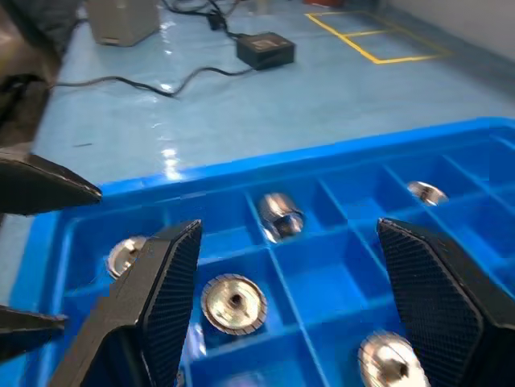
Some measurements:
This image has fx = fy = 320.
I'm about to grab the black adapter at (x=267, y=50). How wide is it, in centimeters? 9.0 cm
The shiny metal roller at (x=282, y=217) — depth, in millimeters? 213 mm
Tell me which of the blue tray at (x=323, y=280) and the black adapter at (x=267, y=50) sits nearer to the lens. the blue tray
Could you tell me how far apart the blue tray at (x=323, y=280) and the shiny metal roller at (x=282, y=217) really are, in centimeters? 5.0 cm
